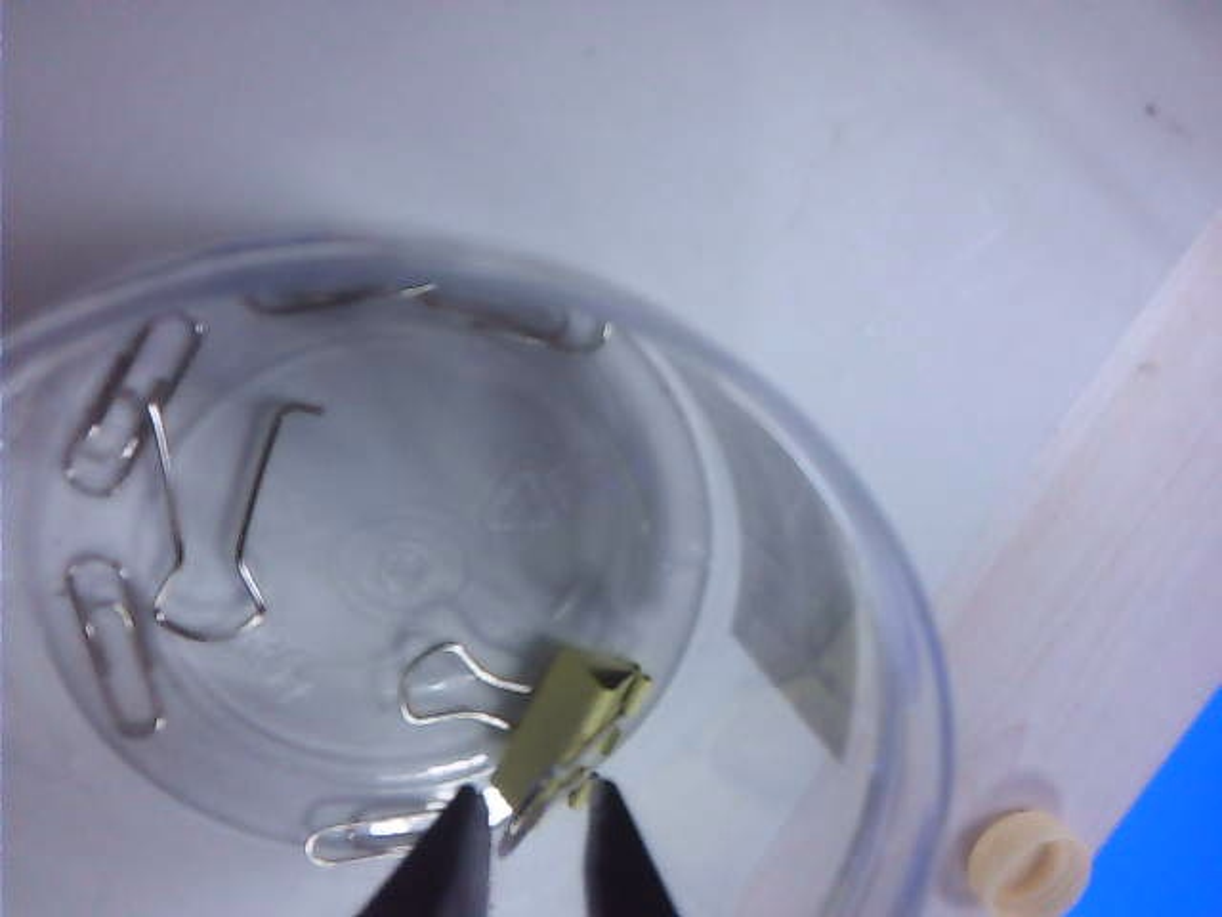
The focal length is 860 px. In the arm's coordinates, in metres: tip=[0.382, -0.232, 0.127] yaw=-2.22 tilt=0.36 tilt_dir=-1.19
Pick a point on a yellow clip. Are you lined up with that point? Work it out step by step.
Yellow clip: at (569, 734)
Spot straight below the gripper: (516, 641)
Error right in the image ≈ 0.008 m
Error up in the image ≈ -0.010 m
Image right, in the arm's axes = (cos(yaw), sin(yaw)) = (cos(-2.22), sin(-2.22)) = (-0.605, -0.797)
Image up, in the arm's axes = (-sin(yaw), cos(yaw)) = (0.797, -0.605)
Move = error right × image right + error up × image up = 0.008 × (-0.605, -0.797) + (-0.010) × (0.797, -0.605) = (-0.013, 0.000) m
Goal = tip + move = (0.382, -0.232) + (-0.013, 0.000) = (0.369, -0.232) m
Distance to move = √((-0.013)² + 0.000²) = 0.013 m
Lined up (within 0.02 m)? 0.013 < 0.02, so yes
